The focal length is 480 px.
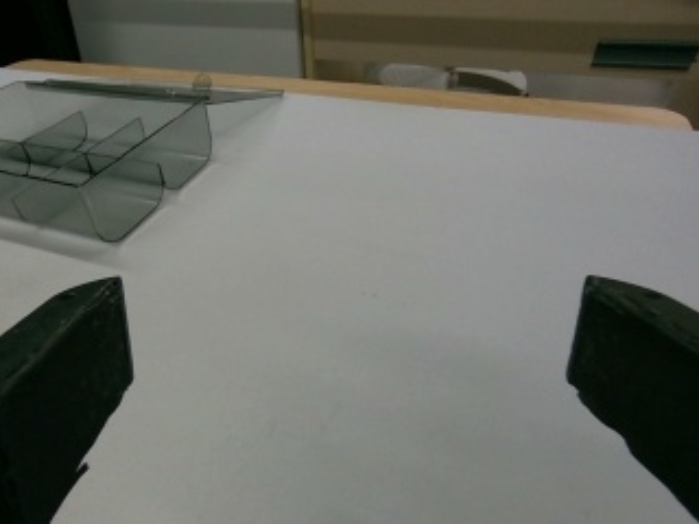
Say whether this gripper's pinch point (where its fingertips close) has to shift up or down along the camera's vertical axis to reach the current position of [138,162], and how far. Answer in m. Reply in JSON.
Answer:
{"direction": "up", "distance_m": 0.064}

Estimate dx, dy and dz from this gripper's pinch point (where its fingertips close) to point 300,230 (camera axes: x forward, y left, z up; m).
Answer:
(0.158, 0.027, 0.025)

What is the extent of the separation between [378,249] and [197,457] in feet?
0.452

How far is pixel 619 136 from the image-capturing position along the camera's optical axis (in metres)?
0.356

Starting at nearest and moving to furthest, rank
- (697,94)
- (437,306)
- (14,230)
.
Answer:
(437,306), (14,230), (697,94)

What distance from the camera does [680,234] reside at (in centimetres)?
26.4

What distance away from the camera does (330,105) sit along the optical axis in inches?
16.25

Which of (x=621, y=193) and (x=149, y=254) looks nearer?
(x=149, y=254)

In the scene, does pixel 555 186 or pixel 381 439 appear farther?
pixel 555 186

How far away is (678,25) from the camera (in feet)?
3.777

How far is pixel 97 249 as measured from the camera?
258 millimetres

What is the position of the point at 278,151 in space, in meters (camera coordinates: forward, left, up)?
(0.350, 0.053, 0.082)

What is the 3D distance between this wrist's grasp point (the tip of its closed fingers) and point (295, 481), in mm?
83

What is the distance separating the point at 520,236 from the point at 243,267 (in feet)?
0.489

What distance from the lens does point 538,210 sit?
0.283 meters

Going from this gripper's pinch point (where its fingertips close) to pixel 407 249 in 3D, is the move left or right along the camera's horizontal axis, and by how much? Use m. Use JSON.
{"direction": "right", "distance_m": 0.031}

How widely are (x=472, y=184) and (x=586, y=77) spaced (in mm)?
1236

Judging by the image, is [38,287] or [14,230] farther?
[14,230]

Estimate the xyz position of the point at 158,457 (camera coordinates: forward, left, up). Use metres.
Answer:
(0.163, 0.068, -0.070)

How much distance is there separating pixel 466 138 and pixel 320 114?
12.3 cm

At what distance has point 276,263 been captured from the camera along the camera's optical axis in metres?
0.249

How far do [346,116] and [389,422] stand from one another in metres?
0.285

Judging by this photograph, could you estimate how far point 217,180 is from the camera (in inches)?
12.49

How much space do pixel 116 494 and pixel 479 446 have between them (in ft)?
0.409

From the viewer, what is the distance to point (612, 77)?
1276 mm

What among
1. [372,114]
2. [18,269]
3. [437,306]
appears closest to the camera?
[437,306]

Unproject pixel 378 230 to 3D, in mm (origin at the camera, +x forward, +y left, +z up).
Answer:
(270, -16, 18)
